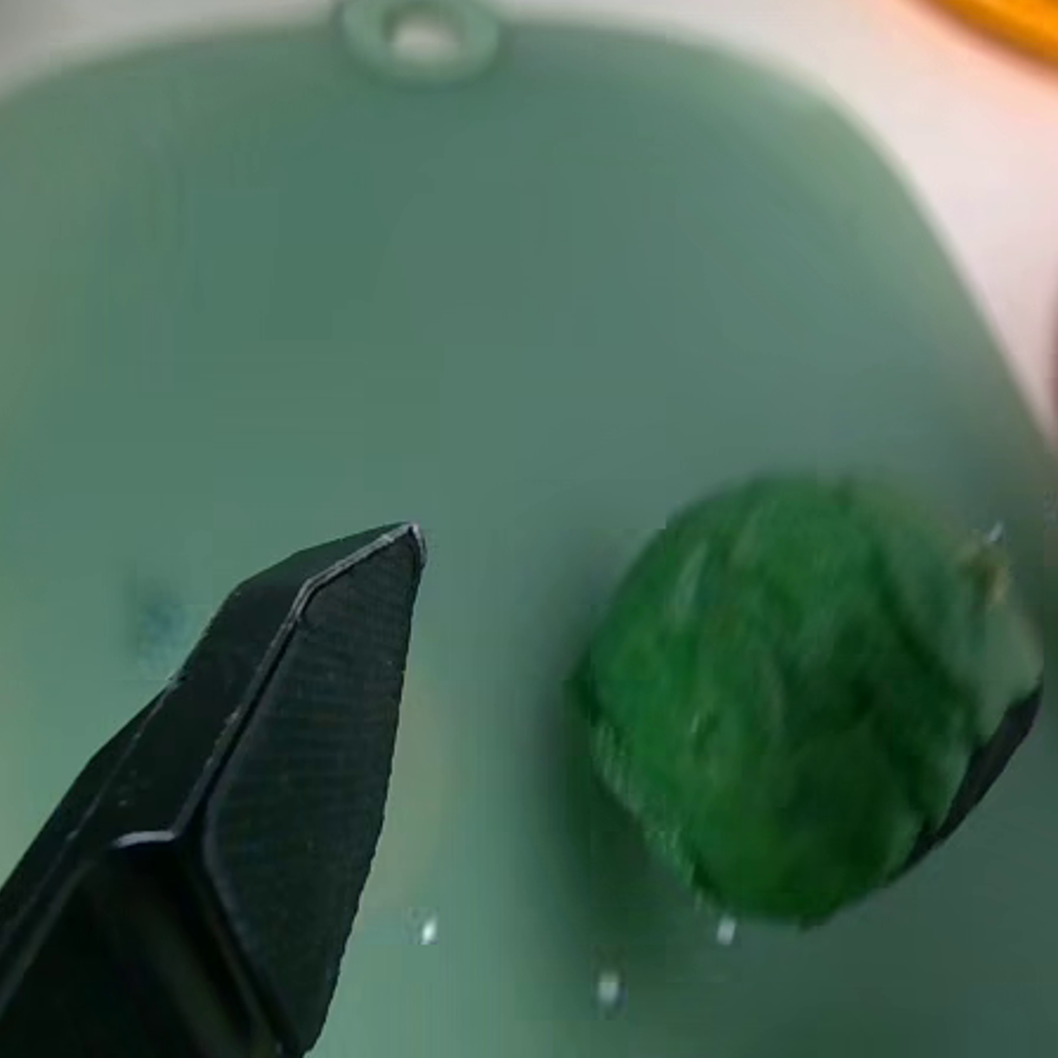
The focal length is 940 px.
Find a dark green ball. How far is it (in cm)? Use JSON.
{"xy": [806, 683], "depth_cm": 10.4}
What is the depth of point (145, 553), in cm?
14.4
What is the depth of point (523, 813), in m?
0.129
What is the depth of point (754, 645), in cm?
10.7
